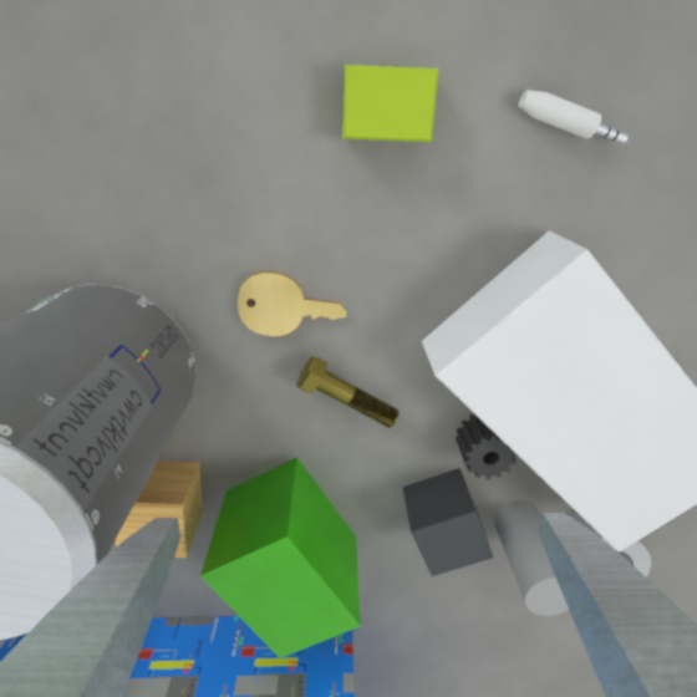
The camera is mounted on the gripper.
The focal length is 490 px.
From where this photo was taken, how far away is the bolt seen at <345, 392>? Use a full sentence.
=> The range from the camera to the bolt seen at <345, 392> is 0.218 m.
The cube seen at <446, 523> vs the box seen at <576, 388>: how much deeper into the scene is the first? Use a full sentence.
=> Measured from the camera, the cube seen at <446, 523> sits behind the box seen at <576, 388> by 0.032 m.
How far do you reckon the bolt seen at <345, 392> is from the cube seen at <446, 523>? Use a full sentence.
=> As the crow flies, the bolt seen at <345, 392> to the cube seen at <446, 523> is 0.076 m.
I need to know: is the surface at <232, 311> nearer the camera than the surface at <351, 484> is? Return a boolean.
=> true
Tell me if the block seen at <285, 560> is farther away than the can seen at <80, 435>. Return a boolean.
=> true
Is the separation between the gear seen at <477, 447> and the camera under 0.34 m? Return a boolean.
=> true
